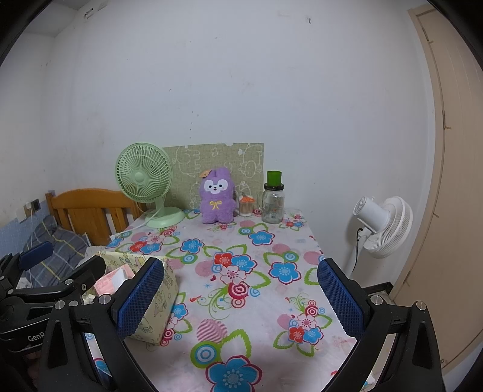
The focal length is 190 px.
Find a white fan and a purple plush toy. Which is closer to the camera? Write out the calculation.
White fan: at (388, 222), depth ≈ 58.5 cm
Purple plush toy: at (217, 187), depth ≈ 69.4 cm
Compare the depths: 58.5 < 69.4
Answer: white fan
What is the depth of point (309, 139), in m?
0.69
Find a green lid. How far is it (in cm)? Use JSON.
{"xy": [274, 177], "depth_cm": 62.9}
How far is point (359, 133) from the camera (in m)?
0.66
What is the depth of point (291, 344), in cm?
24.7
